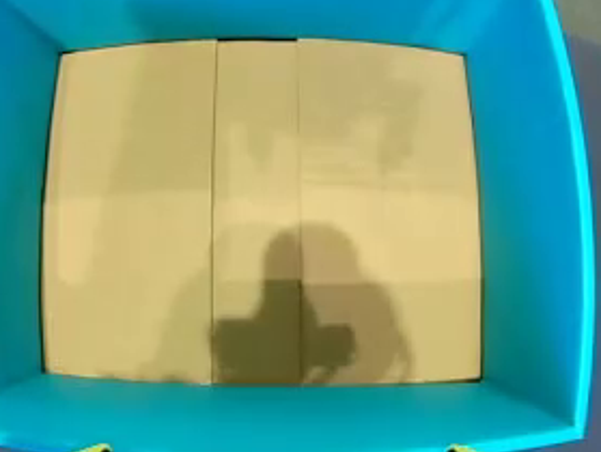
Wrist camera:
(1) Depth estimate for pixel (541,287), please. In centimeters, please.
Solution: 25.3 cm
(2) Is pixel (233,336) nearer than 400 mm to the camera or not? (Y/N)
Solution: Y
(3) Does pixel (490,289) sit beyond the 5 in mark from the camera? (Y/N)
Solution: Y
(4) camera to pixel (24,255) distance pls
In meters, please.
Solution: 0.305 m
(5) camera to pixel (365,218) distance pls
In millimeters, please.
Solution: 344 mm
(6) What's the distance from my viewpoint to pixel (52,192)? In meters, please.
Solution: 0.336 m
